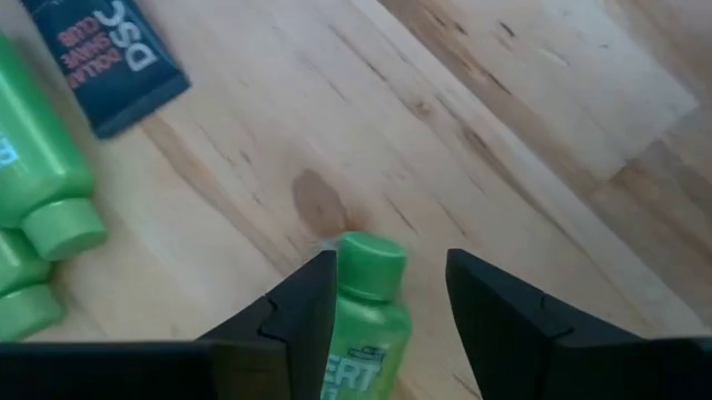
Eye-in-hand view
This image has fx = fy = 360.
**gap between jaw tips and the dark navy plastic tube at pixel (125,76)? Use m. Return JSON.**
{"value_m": 0.123}

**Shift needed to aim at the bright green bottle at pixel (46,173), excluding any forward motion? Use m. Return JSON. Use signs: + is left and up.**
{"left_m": 0.126, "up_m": 0.019}

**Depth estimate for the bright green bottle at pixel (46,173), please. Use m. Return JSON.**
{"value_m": 0.129}

